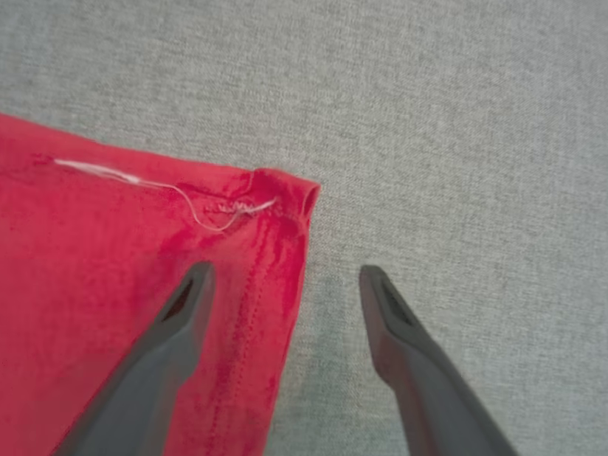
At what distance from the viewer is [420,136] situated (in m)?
0.143

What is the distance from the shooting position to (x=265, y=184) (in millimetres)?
119

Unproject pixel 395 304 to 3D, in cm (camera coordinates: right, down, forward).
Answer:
(2.2, 1.9, 9.1)

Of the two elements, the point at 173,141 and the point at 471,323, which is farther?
the point at 471,323

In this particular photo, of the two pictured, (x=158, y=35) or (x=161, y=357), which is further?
(x=158, y=35)

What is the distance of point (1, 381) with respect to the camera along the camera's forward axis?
9.8cm

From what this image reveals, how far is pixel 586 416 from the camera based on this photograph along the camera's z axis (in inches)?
5.94

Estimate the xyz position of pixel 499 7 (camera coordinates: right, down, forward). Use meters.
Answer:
(0.082, -0.094, 0.161)

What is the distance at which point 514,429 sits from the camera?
14.1 cm

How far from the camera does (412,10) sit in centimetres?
15.0

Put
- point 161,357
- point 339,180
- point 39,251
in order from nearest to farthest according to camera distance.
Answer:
point 161,357
point 39,251
point 339,180

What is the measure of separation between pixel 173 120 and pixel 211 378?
86 millimetres

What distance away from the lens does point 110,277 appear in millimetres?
107

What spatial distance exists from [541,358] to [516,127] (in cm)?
9.2

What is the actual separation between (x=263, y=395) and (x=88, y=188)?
0.087 meters

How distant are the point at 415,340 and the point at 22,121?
0.131m

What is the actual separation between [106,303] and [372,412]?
0.097 metres

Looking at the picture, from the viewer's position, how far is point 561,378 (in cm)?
14.9

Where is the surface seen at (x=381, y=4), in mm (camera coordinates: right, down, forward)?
(30, -88, 147)

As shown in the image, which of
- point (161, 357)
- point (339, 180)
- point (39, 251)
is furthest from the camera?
point (339, 180)

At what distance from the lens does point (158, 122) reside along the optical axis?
119 millimetres

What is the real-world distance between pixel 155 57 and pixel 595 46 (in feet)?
0.629

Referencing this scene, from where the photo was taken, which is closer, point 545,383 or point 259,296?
point 259,296
